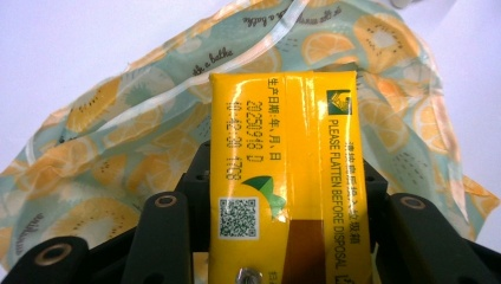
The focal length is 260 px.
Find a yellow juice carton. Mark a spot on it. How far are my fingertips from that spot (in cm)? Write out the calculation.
Where the fingertips would meet: pixel (272, 159), depth ≈ 11.4 cm
Yellow juice carton: pixel (290, 219), depth ≈ 7.0 cm
Forward = object depth - fingertip depth = 7.0 - 11.4 = -4.4 cm
Right of the fingertips ≈ 0.1 cm
Down from the fingertips ≈ 1.4 cm
Distance = √(forward² + right² + down²) = √((-4.4)² + 0.1² + 1.4²) = 4.6 cm
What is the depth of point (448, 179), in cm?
17.0
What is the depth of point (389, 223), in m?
0.07
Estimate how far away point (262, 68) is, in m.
0.14
